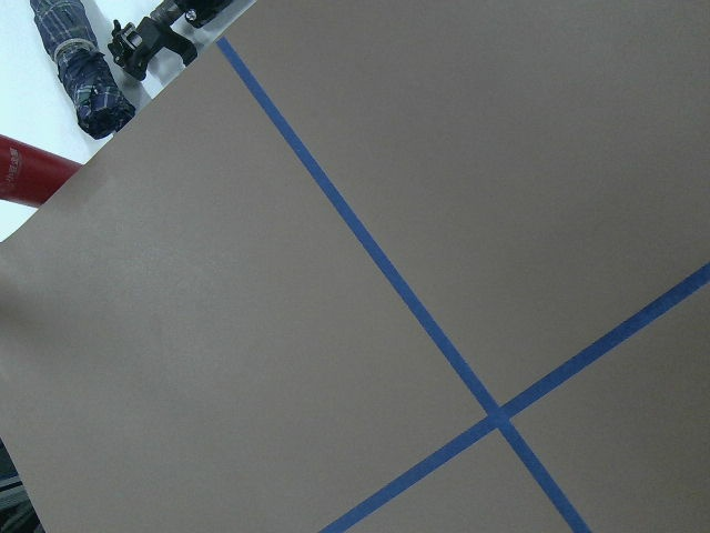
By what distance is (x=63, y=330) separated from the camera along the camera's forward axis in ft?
1.605

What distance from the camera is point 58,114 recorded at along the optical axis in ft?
2.073

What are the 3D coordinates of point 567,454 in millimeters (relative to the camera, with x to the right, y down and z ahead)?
(146, 127, 355)

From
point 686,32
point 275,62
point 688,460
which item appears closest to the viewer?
point 688,460

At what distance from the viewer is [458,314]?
38.5 cm

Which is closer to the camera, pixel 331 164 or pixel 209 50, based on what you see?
pixel 331 164

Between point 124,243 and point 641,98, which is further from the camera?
point 124,243

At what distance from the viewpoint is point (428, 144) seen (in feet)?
1.326

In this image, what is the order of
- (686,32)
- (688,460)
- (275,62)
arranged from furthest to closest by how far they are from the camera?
(275,62)
(686,32)
(688,460)

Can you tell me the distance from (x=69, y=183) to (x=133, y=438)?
9.90 inches

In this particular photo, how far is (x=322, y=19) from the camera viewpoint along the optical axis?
0.441 metres

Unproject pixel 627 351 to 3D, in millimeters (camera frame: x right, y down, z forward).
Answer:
(185, 56, 351)

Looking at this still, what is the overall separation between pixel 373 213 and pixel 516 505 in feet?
0.779

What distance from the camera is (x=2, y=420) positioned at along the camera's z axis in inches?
19.70

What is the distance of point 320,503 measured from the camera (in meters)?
0.402

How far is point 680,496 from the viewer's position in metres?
0.333

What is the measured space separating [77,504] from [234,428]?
0.581 ft

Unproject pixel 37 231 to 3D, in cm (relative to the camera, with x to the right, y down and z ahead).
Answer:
(-31.5, -3.8, 50.9)

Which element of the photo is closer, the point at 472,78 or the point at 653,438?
the point at 653,438

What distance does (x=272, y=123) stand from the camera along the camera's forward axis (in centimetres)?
44.6

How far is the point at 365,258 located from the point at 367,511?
0.633 feet

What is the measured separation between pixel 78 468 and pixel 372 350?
29.9 centimetres

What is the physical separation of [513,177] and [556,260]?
6.9 cm
